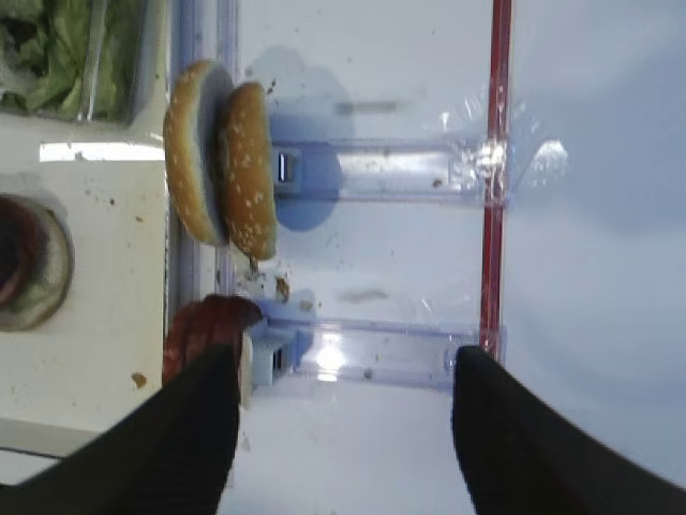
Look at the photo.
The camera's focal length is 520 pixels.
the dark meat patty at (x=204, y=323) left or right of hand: left
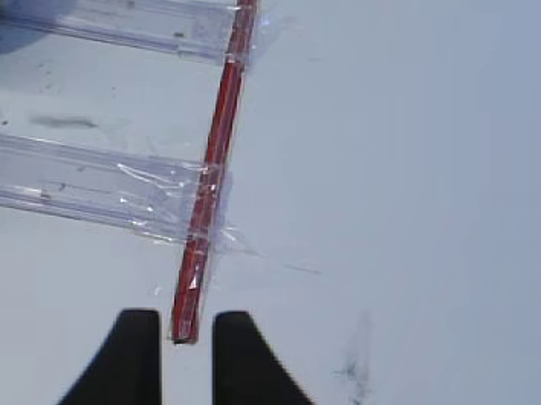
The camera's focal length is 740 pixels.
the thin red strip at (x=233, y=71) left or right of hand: right
